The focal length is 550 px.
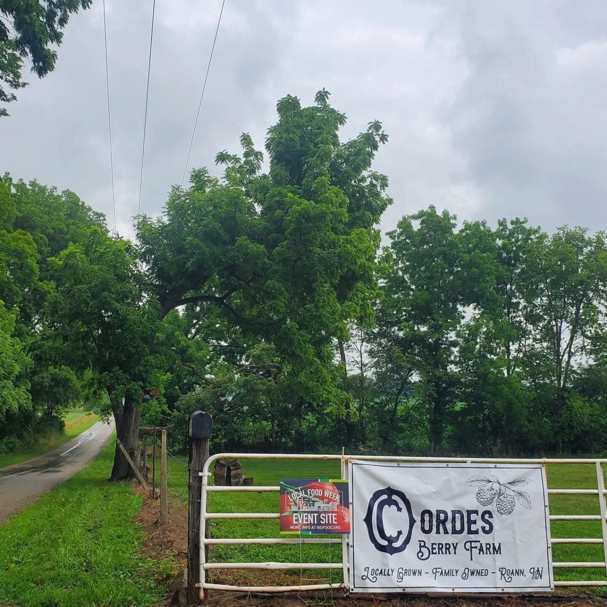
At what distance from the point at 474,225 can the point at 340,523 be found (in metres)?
38.2

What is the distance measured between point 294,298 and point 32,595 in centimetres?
1384

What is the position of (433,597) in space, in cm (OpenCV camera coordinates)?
(128, 289, 543)

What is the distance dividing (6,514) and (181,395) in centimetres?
2479

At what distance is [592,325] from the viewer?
40.7m

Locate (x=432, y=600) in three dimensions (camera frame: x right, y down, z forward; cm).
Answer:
(126, 291, 541)

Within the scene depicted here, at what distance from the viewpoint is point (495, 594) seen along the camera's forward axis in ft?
18.1

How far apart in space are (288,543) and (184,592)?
1.11m

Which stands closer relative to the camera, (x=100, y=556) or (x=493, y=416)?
(x=100, y=556)

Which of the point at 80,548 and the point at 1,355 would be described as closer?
the point at 80,548

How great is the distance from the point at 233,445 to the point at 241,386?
26.5 ft

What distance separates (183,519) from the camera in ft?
33.1

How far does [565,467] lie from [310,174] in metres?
20.3

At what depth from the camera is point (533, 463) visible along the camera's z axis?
233 inches

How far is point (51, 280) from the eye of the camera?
31531 mm

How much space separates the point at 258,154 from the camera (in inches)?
929

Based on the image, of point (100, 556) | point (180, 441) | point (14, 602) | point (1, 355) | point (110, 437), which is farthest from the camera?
point (110, 437)

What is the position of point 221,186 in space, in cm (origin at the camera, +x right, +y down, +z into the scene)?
(-279, -398, 1888)

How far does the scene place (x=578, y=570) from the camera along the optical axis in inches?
275

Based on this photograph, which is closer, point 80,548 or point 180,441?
point 80,548

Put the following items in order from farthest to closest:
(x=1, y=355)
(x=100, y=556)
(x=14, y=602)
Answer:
(x=1, y=355), (x=100, y=556), (x=14, y=602)

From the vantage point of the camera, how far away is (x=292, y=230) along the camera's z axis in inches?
672

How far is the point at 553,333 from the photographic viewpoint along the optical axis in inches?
1644
